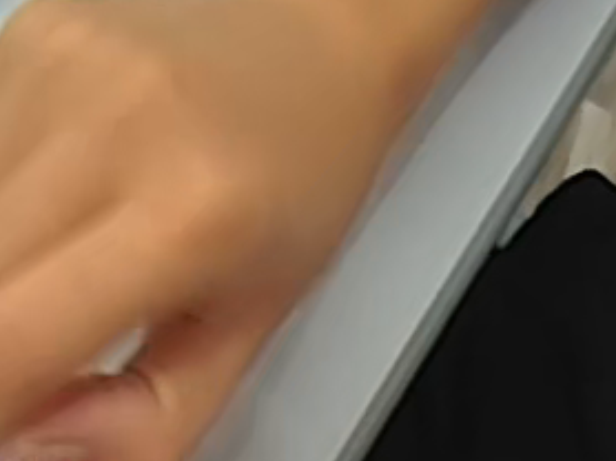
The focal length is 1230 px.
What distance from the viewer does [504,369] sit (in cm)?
52.2

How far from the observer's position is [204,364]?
0.743ft

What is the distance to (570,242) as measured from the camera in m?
0.53

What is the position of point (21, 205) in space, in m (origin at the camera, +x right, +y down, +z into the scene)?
(-0.049, -0.004, 0.207)

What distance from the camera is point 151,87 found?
0.674ft

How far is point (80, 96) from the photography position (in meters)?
0.21

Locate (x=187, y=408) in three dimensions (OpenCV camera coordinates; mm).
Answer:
(-22, 32, 225)

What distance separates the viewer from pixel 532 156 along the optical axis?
34.9cm

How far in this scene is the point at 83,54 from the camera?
0.21 m

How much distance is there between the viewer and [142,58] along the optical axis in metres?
0.21

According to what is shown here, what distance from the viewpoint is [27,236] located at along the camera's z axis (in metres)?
0.20
